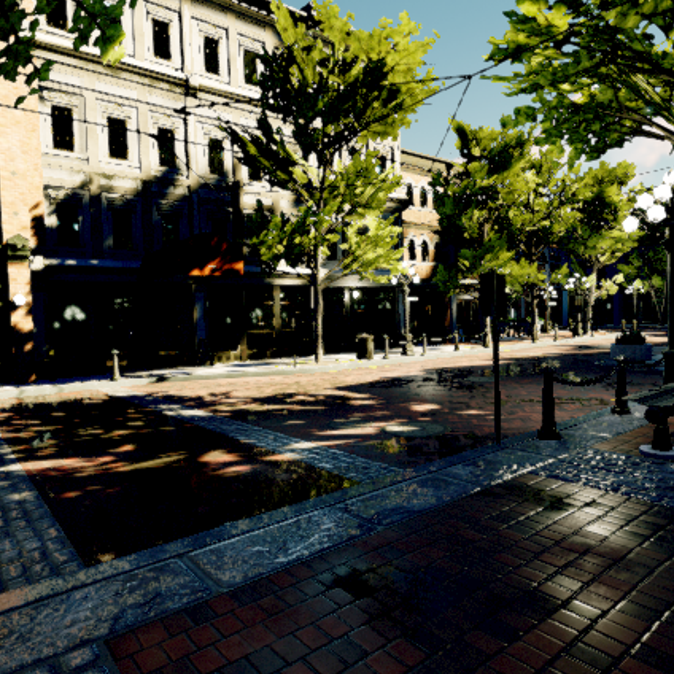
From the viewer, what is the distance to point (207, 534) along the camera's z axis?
3779 mm

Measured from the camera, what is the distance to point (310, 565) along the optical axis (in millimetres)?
3294

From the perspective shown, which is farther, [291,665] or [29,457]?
[29,457]

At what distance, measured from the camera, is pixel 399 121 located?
17249 mm

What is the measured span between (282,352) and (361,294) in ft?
15.7

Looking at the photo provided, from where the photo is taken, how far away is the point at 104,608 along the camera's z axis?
2.90 metres

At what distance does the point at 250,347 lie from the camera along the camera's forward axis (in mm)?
20470

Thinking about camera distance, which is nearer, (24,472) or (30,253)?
(24,472)

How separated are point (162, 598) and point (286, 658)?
3.08 feet

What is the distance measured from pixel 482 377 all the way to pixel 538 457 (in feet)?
26.6

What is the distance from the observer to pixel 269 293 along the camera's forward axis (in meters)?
20.9

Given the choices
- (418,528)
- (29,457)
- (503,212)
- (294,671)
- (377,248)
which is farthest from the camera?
(503,212)

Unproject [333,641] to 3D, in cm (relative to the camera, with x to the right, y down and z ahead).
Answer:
(-1, 150, 251)

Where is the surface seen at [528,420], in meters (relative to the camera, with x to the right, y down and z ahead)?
(3.02, 1.31, 7.80)

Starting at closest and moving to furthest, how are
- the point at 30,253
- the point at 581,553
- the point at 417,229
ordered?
1. the point at 581,553
2. the point at 30,253
3. the point at 417,229

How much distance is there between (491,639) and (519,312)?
55.4 meters

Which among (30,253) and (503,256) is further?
(503,256)

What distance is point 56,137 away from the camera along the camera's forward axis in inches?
648

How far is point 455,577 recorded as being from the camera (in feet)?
9.91

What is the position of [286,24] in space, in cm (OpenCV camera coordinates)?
(-150, -969, 1588)

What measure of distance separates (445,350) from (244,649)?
20.2m

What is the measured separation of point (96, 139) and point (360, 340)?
35.8ft

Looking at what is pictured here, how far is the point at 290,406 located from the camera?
10.2 m
